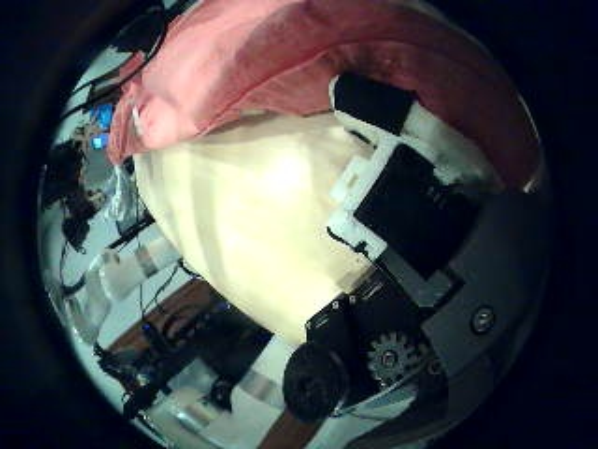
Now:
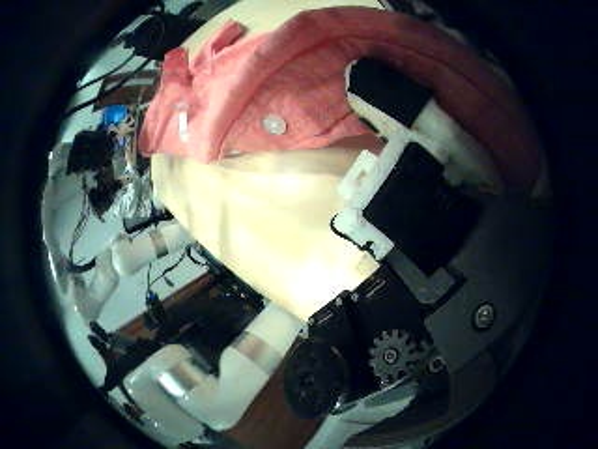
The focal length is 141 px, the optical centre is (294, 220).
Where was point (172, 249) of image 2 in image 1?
[161, 266]
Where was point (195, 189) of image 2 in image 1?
[173, 207]
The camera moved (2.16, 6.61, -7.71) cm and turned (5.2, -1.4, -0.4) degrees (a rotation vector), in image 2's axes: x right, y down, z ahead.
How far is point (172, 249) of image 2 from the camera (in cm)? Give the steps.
Match in image 1: (161, 266)
Lens distortion: too large to triangulate
Estimated depth ≈ 38.4 cm
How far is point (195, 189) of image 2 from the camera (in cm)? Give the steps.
Match in image 1: (173, 207)
Lens distortion: too large to triangulate
Estimated depth ≈ 28.8 cm
